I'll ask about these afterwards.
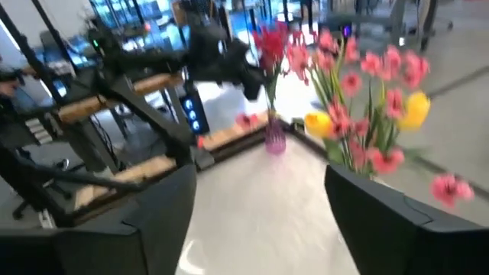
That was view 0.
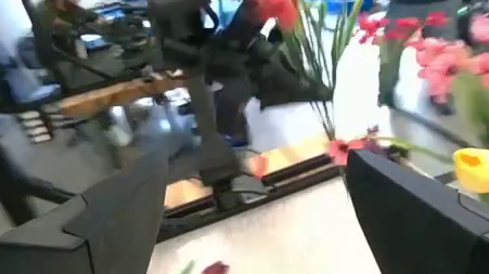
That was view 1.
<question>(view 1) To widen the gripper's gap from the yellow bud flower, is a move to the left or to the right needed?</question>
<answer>left</answer>
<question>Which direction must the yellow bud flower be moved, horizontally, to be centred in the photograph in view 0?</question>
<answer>left</answer>
